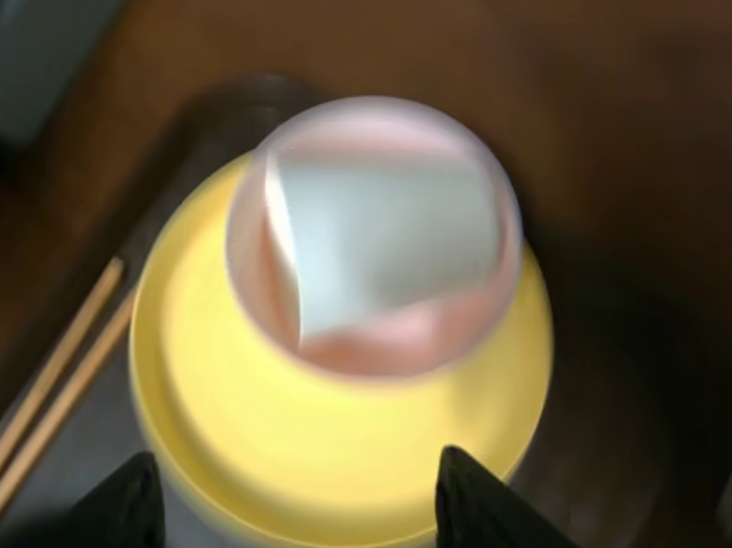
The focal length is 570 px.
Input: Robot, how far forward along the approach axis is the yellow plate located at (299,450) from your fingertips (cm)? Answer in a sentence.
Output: Only counting the approach direction, the yellow plate located at (299,450) is forward of the fingertip plane by 13.4 centimeters.
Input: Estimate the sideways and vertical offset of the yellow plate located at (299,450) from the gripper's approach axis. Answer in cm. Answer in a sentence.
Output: The in-plane displacement from the gripper axis to the yellow plate located at (299,450) amounts to 0.4 centimeters to the right and 10.2 centimeters down.
